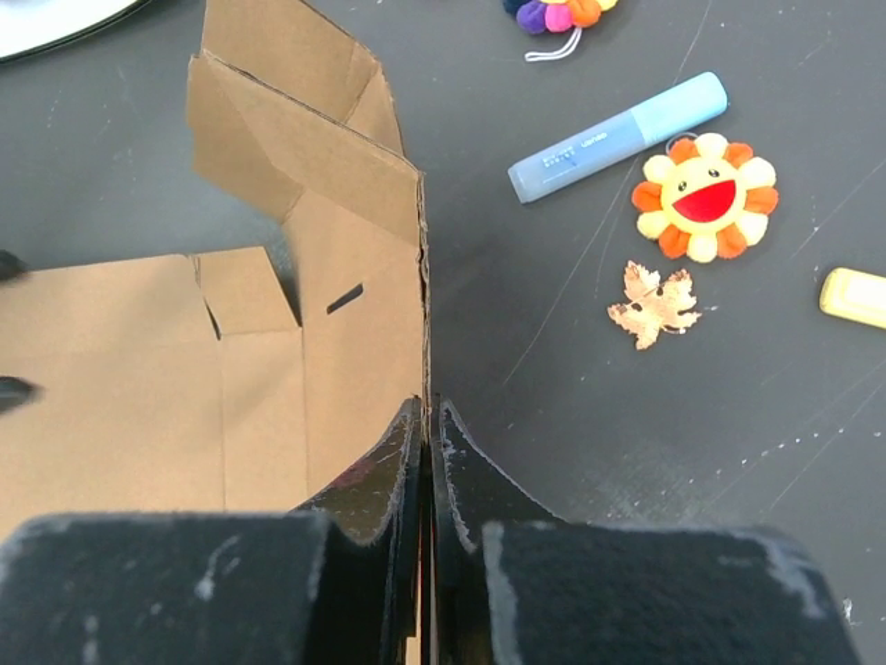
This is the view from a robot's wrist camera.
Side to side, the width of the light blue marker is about 2.2 cm.
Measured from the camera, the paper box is 34.5 cm away.
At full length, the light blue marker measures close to 11.7 cm.
